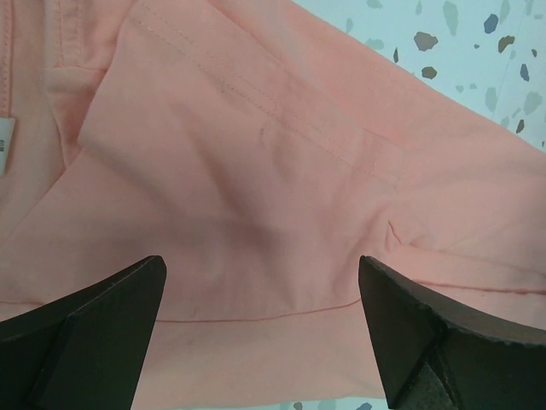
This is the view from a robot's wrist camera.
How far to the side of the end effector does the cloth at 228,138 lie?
It comes to 1.9 cm to the left.

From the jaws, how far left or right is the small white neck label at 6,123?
Around 10.8 cm to the left.

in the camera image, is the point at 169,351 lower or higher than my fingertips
In the camera image, the point at 169,351 appears lower than the fingertips.

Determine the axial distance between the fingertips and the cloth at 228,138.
7.0 cm.

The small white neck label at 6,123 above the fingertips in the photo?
Yes.

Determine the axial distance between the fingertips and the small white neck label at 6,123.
4.1 cm from the fingertips.

